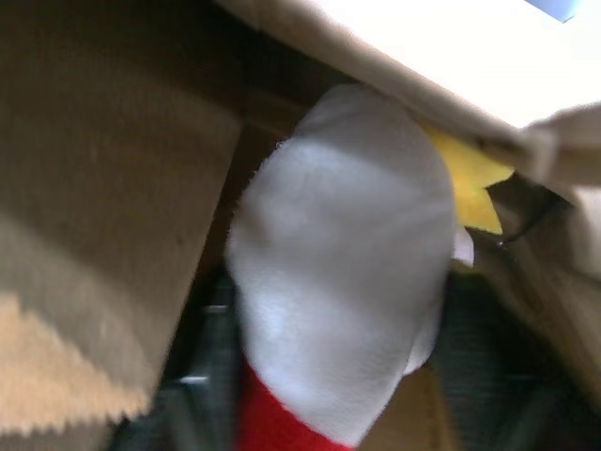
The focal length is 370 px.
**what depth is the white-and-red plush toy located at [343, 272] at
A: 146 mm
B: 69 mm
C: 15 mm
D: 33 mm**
B

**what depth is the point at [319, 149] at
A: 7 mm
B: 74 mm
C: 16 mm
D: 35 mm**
B

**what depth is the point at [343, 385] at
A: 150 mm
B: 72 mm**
B

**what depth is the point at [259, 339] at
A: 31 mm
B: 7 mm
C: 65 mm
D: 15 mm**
C

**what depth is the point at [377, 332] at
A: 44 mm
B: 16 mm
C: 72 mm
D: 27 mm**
C

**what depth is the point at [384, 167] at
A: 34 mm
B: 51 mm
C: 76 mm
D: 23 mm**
C

